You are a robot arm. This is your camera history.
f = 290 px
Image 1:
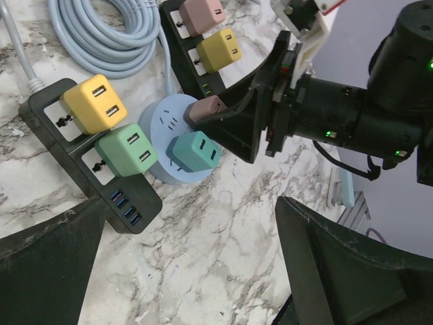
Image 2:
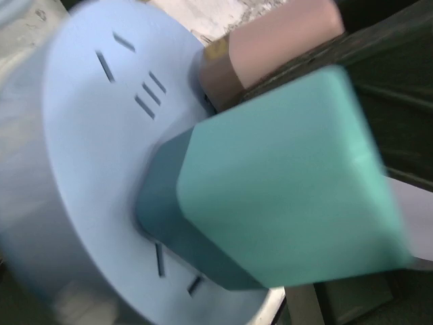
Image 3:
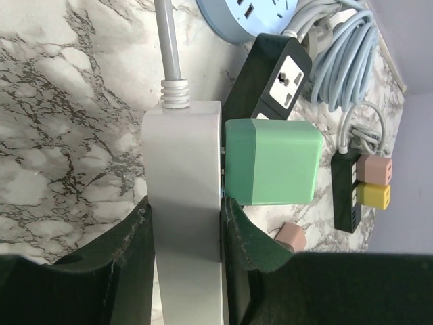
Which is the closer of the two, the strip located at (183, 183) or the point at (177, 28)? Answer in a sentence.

The nearer one is the strip located at (183, 183).

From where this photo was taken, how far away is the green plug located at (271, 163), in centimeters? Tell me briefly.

14.1 centimetres, roughly.

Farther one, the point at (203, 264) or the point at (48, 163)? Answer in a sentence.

The more distant is the point at (48, 163).

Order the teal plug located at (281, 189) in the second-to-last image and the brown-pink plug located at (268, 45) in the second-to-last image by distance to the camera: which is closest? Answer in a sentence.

I'd say the teal plug.

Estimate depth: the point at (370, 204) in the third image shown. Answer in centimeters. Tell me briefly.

Estimated at 50.2 centimetres.

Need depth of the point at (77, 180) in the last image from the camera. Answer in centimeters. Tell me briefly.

Roughly 18.5 centimetres from the viewpoint.

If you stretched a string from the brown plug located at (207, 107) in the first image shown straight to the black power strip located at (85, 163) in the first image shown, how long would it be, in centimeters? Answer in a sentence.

It comes to 14.1 centimetres.

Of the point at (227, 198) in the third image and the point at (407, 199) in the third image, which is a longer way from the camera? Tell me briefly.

Farther: the point at (407, 199) in the third image

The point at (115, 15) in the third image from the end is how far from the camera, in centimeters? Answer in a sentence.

That's 33.5 centimetres.

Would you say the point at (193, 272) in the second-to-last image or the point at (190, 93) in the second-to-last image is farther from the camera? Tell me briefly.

The point at (190, 93) in the second-to-last image.

